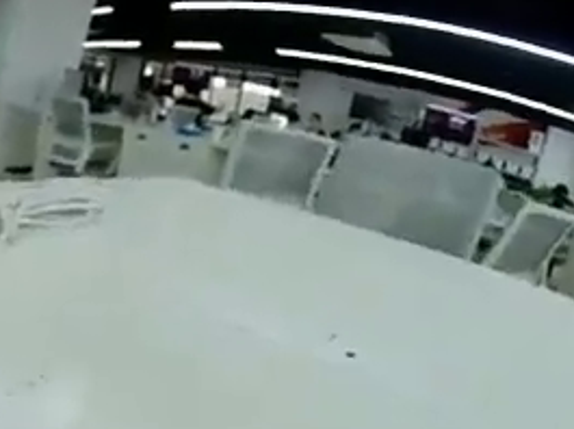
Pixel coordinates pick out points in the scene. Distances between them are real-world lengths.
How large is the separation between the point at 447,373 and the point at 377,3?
446.7 centimetres

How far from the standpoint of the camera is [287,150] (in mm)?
1861

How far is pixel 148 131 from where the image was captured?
9.388 ft

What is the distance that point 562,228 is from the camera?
4.870 feet

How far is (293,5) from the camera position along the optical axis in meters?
4.420

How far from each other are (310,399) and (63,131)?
11.003 ft

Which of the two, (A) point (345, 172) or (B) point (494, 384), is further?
(A) point (345, 172)

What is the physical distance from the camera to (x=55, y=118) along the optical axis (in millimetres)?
3185

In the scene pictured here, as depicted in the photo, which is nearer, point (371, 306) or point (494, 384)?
point (494, 384)

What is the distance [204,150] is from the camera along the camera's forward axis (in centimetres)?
255.5

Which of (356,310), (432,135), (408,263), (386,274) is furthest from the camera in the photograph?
(432,135)

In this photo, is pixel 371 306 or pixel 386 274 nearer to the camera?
pixel 371 306

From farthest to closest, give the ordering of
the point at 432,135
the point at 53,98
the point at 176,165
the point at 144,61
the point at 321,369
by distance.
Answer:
the point at 144,61 > the point at 432,135 > the point at 53,98 > the point at 176,165 > the point at 321,369

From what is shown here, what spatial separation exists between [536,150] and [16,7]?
5.175 meters

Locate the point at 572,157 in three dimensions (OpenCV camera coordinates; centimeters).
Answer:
(265.5, -63.9, 371.3)

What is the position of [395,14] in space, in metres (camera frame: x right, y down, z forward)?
(0.989, -1.976, 4.072)

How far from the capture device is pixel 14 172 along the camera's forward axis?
12.663 feet

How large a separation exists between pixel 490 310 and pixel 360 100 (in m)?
4.315

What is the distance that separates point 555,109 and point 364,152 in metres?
3.698

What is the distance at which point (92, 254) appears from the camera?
0.478 m

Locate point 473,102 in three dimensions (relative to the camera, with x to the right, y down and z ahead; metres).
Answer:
(1.807, -1.162, 4.214)

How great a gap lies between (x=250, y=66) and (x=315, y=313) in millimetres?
4968

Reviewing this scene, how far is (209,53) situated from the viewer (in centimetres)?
507.6
